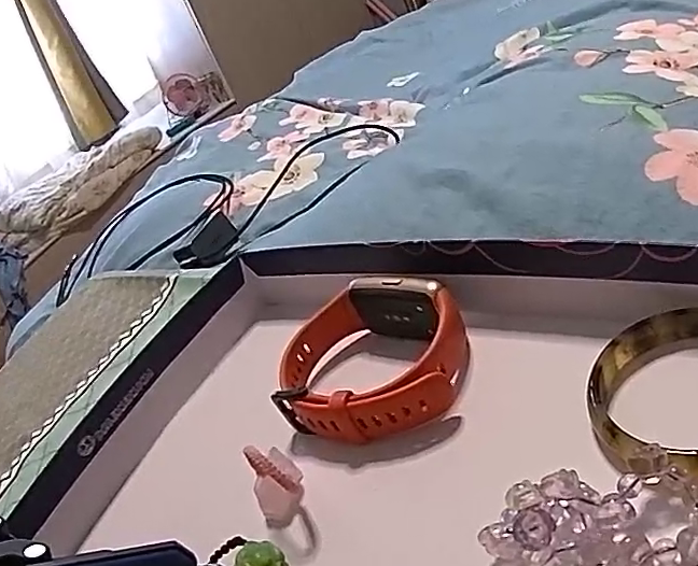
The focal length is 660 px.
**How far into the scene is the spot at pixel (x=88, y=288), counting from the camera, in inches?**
19.8 inches

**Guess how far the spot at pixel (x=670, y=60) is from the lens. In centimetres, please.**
51.2 centimetres

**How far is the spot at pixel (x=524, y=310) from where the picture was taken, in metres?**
0.222 metres

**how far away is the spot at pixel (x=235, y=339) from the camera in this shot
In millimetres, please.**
307 millimetres

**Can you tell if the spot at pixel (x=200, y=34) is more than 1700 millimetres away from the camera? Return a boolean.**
true

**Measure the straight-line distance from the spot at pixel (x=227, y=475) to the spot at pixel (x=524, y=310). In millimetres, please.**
120 millimetres

